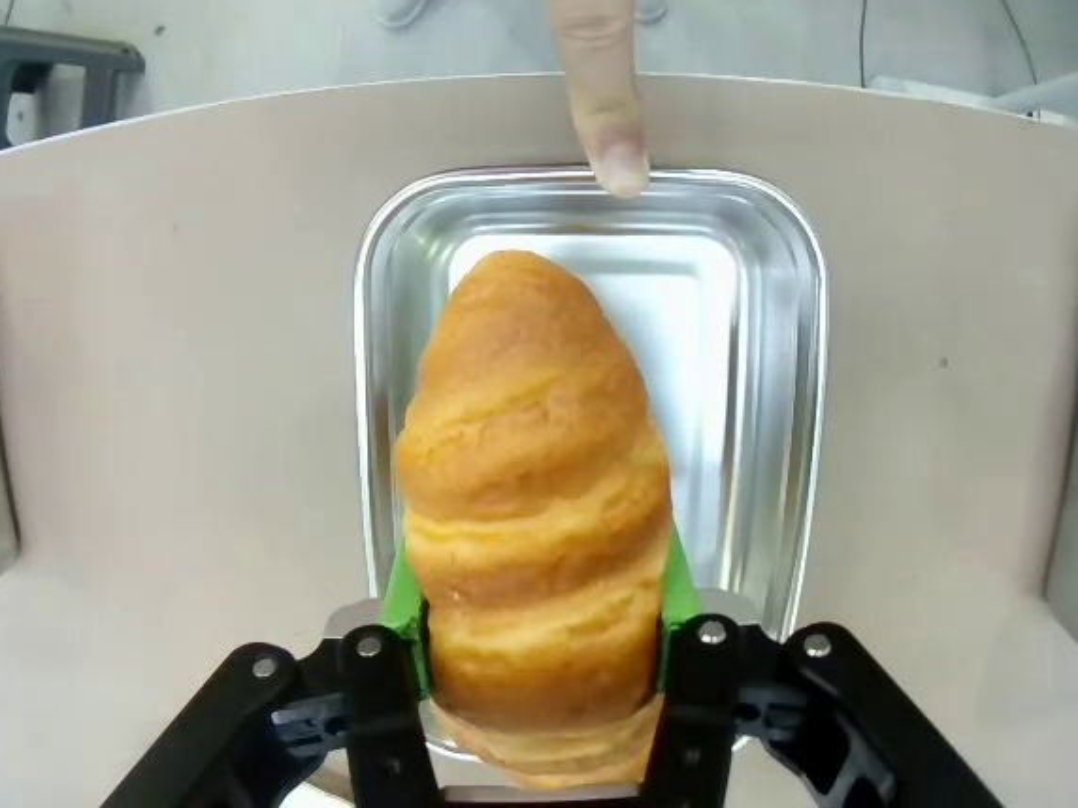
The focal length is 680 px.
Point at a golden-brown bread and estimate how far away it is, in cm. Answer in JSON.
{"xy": [534, 509], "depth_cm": 10.5}
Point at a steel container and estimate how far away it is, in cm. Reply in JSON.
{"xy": [758, 451], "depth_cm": 21.0}
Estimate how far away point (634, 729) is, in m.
0.112
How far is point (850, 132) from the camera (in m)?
0.207
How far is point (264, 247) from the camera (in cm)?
24.0
